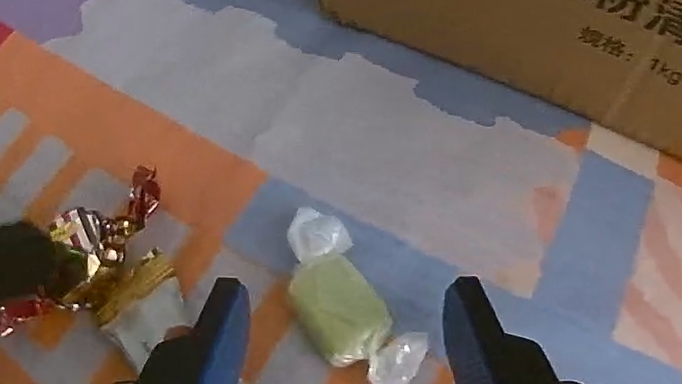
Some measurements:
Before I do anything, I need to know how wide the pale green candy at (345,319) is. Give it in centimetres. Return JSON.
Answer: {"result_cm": 1.8}
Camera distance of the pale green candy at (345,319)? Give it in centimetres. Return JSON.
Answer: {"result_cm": 12.3}
